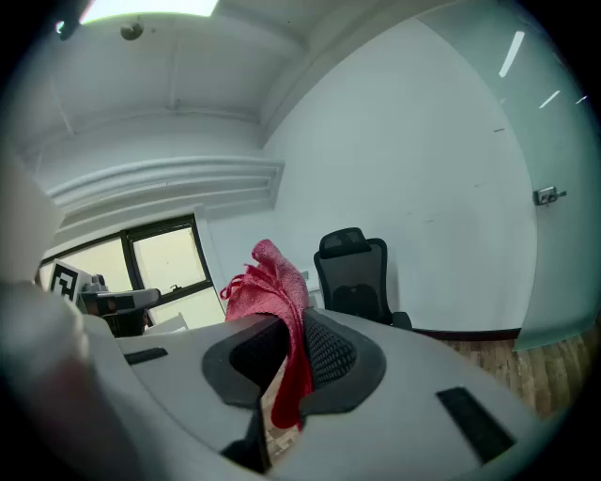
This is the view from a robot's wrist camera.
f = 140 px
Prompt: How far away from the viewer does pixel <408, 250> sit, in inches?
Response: Depth: 35in.

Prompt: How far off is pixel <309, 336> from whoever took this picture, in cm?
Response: Close to 9cm.

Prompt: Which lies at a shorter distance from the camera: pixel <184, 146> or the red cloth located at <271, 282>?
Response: The closer one is the red cloth located at <271, 282>.

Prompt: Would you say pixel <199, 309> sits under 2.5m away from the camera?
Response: yes

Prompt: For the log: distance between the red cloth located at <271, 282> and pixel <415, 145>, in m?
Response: It comes to 1.14m.

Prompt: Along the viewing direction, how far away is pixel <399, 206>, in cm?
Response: The depth is 86cm.

